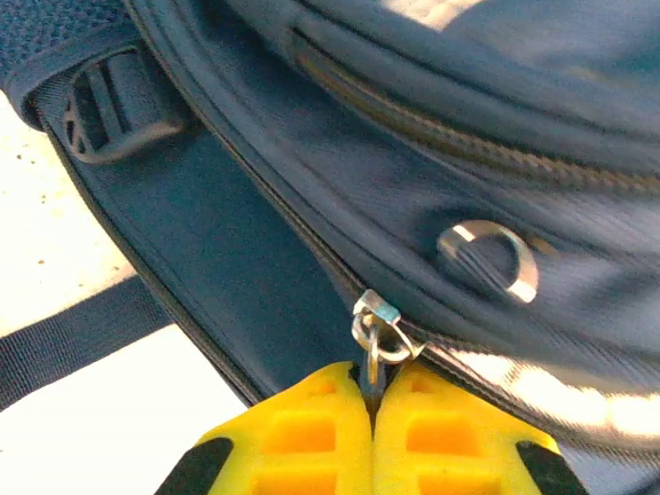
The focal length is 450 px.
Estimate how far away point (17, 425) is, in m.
0.167
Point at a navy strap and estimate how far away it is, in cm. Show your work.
Location: (54, 347)
Edges: (60, 313), (87, 365)
Apparent size = √((87 - 60)² + (365 - 313)²) = 59 px
Physical size ≈ 2.4 cm
Distance = focal length × physical size / apparent size = 450 × 2.4 / 59 = 18.3 cm
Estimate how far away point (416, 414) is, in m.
0.070
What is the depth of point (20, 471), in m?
0.165
